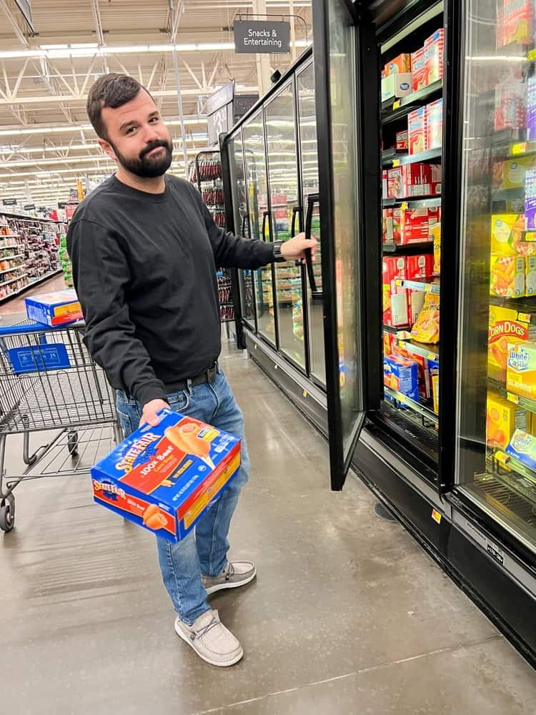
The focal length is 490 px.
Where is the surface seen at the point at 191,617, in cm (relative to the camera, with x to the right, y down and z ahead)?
(-29, 99, 186)

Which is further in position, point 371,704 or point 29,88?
point 29,88

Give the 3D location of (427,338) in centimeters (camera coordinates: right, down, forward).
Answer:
(89, -11, 272)

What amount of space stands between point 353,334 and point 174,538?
4.68ft

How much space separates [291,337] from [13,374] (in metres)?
2.85

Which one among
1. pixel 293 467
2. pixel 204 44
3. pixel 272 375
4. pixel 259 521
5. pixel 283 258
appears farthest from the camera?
pixel 204 44

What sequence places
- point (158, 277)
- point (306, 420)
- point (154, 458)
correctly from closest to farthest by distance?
1. point (154, 458)
2. point (158, 277)
3. point (306, 420)

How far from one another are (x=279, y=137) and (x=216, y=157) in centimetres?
253

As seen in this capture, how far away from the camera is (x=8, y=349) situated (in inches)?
105

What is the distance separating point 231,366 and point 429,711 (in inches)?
170

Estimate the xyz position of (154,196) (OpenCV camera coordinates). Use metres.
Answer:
(-0.38, -0.54, 1.64)

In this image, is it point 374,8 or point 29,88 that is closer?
point 374,8

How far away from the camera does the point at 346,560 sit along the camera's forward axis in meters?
2.30

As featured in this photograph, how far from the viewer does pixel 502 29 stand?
173cm

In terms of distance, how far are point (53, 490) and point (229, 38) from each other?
43.4 feet

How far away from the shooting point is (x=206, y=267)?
1.76 meters

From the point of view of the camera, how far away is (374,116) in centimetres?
245

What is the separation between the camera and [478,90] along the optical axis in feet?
5.73

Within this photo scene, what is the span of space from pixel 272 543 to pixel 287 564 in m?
0.18

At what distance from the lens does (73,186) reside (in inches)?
1329

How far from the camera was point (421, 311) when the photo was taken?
2.87 metres

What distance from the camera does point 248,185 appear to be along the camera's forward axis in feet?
17.3

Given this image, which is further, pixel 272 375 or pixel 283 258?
pixel 272 375
